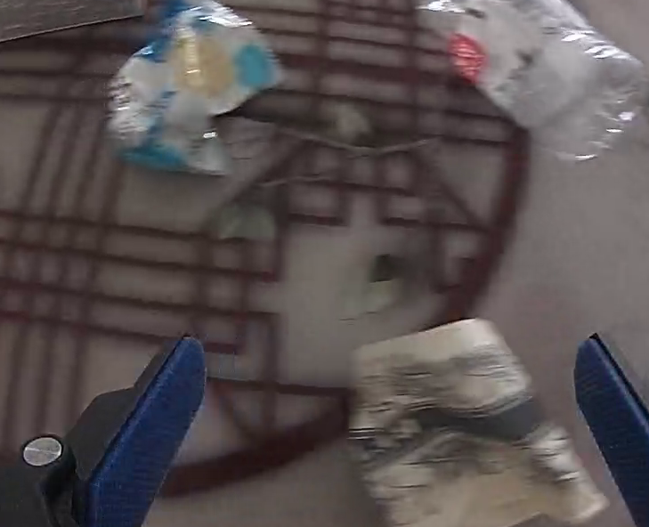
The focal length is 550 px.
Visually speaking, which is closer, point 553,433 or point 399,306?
point 553,433

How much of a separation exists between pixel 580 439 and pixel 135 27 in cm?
30.0

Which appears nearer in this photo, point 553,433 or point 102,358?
point 553,433

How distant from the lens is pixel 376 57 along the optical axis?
27.4 centimetres

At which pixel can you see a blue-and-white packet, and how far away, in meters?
(184, 89), 0.215 meters

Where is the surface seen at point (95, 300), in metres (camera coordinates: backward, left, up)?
(-0.213, 0.095, -0.017)

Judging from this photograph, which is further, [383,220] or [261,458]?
[383,220]

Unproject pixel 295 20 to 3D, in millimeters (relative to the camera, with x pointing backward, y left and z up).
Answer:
(-279, 18, 132)

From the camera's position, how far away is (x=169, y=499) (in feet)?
0.617

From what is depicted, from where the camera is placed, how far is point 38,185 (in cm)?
22.8

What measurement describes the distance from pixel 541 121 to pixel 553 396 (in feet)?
0.405

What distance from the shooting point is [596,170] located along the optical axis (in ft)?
0.857

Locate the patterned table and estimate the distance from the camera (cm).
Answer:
[52, 274], 21.5 cm

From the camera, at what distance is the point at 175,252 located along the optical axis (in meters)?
0.224

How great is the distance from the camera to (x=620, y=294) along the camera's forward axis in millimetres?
236

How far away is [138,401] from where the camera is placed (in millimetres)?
90

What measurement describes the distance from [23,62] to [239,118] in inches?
5.16

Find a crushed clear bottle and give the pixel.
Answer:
(524,43)

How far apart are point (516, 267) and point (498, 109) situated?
0.295ft

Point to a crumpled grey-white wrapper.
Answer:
(462, 443)

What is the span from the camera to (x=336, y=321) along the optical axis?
220 mm
